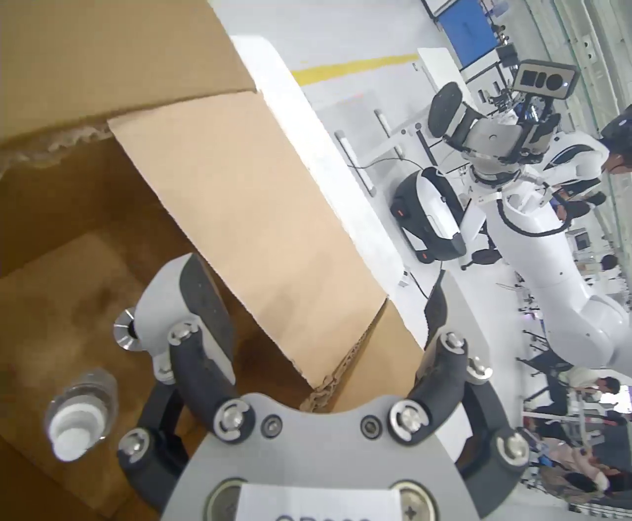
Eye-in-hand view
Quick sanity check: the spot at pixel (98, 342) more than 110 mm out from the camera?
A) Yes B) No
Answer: A
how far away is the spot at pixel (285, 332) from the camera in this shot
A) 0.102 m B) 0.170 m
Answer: B
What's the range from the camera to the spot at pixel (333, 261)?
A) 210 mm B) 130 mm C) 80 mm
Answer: A
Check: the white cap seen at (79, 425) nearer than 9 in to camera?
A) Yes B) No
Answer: A
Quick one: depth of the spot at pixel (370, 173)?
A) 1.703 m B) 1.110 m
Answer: A
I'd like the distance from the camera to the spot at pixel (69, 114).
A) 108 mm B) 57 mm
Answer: A
